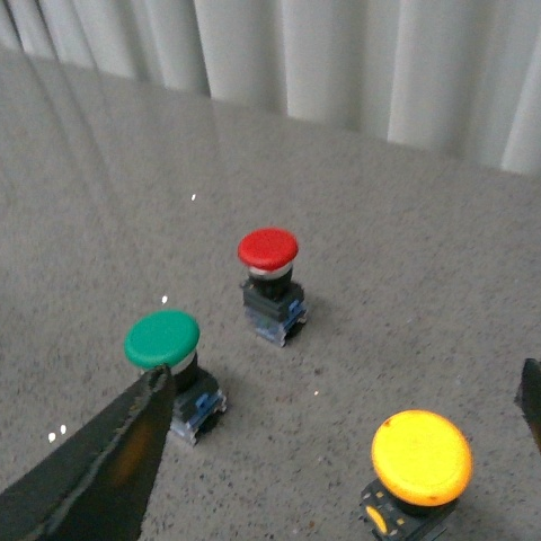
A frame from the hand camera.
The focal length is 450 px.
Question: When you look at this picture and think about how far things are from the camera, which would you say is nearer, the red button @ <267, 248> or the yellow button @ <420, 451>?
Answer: yellow button

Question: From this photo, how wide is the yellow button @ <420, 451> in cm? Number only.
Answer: 3.9

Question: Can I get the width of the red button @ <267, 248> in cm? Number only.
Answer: 3.7

